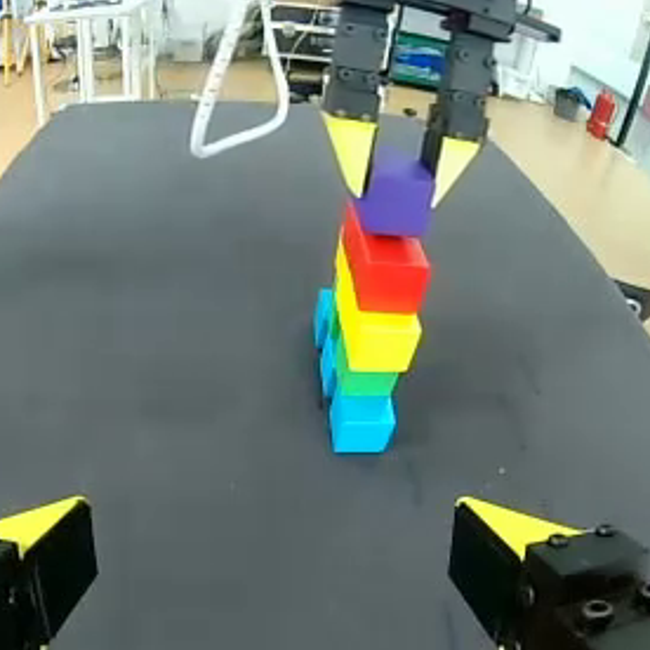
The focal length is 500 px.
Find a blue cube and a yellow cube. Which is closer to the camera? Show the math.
Blue cube: pixel (361, 420), depth ≈ 26.9 cm
Yellow cube: pixel (377, 337), depth ≈ 23.8 cm
Depths: 23.8 < 26.9
Answer: yellow cube
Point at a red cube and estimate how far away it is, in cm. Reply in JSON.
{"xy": [387, 267], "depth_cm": 22.5}
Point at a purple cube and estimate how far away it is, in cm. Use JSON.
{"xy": [394, 206], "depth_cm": 22.0}
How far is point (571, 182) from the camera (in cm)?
267.3
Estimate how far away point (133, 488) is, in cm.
25.2
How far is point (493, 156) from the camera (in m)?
0.665
